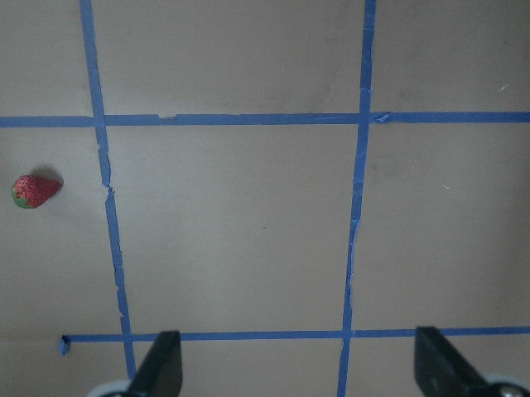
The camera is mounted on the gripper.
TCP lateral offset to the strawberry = 224 mm to the left
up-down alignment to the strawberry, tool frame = 47 mm up
